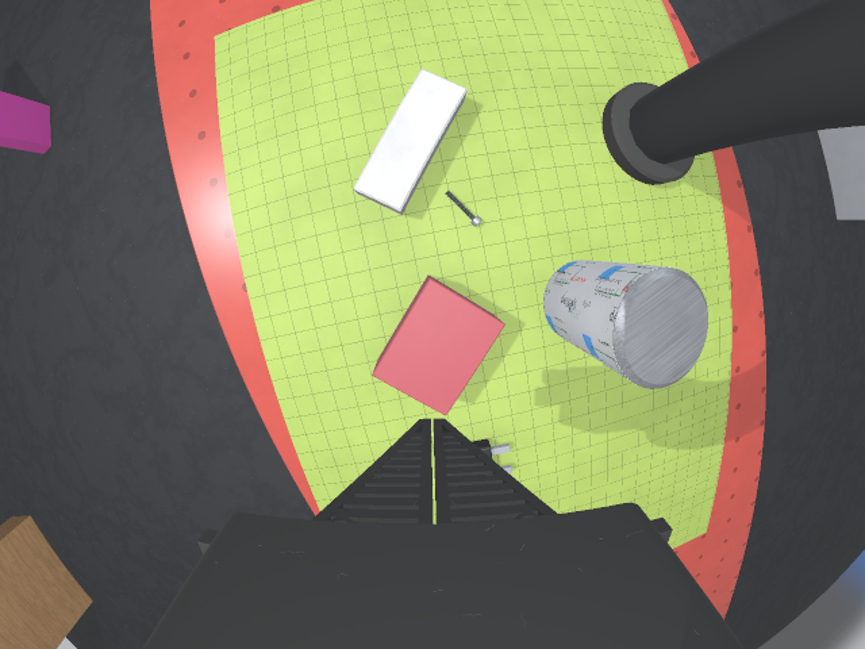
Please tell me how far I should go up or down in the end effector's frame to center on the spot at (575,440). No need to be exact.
Down 4 inches
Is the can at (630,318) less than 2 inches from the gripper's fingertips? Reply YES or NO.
NO
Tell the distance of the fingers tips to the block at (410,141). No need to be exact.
Around 8 inches
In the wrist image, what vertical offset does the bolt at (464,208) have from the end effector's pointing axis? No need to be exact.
Up 4 inches
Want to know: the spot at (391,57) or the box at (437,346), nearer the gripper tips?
The box at (437,346)
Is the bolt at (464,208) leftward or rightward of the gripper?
Right
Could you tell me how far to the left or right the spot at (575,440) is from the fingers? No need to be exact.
Right 5 inches
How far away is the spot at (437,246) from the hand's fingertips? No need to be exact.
Around 7 inches
